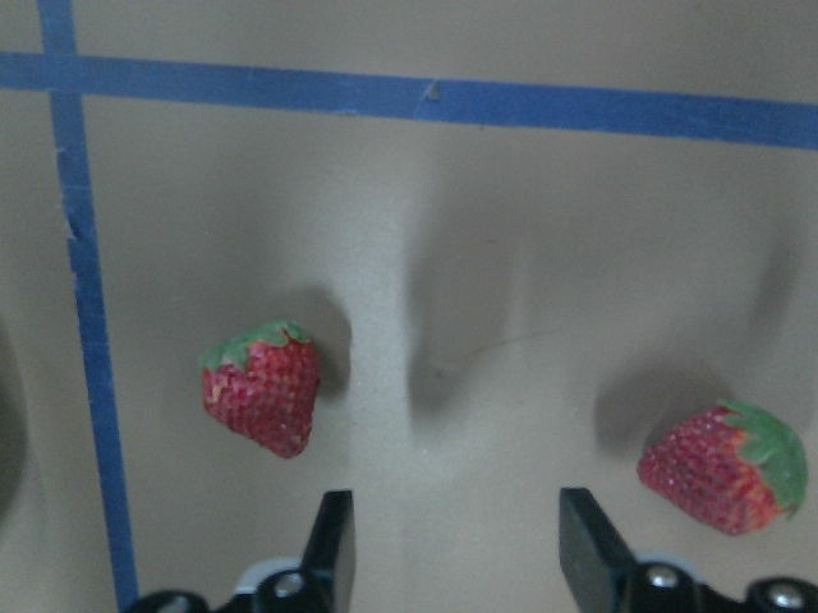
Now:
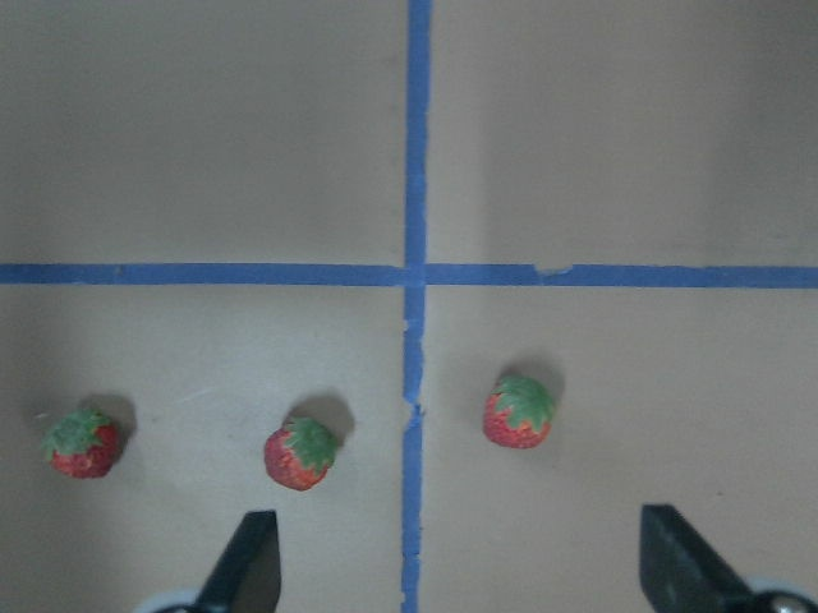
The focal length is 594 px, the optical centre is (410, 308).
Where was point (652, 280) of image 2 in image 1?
out of view
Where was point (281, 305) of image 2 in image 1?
[740, 187]
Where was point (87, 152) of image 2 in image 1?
out of view
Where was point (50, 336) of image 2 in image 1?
[282, 209]
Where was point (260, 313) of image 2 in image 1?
[691, 199]
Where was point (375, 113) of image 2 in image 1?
out of view
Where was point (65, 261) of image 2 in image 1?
[333, 66]
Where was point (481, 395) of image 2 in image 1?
out of view
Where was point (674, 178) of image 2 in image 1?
out of view
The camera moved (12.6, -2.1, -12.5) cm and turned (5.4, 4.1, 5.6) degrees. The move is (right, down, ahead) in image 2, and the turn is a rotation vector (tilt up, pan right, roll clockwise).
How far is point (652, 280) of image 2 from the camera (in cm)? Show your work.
Match in image 1: out of view, so can't triangulate
Depth by eye ≈ 26.2 cm
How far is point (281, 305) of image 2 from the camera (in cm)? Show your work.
Match in image 1: (740, 187)
Lens distortion: small
With the camera's turn undone = (740, 187) rotated by (-5.4, -4.1, -5.6) degrees = (672, 220)
Parallax in x = 672 - 281 = 391 px
Pixels from centre = 672 - 410 = 262 px
Depth = (focal length * move right - pixels from centre * move ahead) / parallax = (594 * 12.6 - 262 * (-12.5)) / 391 = (7484.4 - (-3275)) / 391 = 10759.4 / 391 = 27.5 cm
